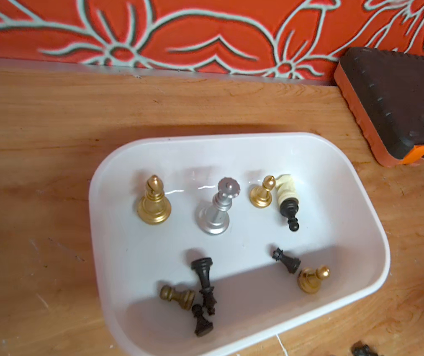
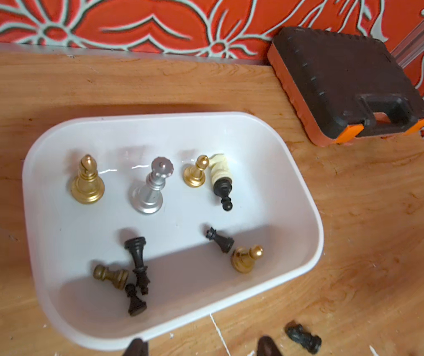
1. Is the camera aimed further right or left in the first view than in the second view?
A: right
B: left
B
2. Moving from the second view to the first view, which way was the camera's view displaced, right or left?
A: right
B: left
B
